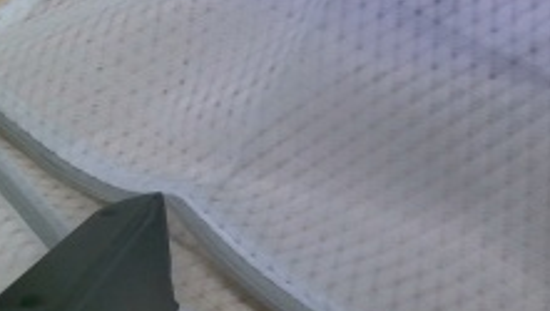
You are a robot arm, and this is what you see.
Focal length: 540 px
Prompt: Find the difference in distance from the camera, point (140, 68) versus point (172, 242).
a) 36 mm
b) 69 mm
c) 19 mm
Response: a

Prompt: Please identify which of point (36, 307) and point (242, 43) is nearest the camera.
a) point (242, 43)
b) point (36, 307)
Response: b

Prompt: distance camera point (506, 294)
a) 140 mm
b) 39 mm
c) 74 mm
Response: a

